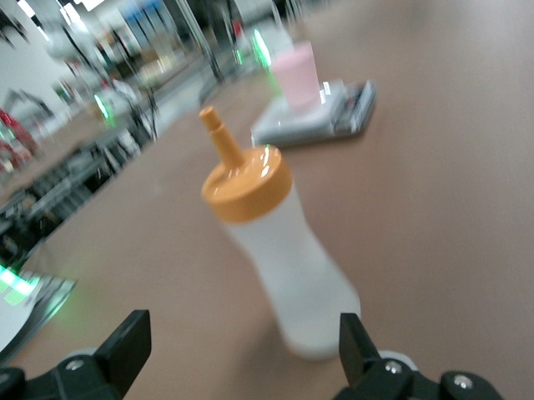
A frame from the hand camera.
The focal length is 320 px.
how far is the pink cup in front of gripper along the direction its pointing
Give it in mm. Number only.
369
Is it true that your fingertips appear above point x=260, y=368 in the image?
yes
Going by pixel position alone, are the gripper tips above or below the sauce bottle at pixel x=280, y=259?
below
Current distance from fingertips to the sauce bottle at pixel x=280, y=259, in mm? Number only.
50
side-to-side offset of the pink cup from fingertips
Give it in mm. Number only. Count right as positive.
60
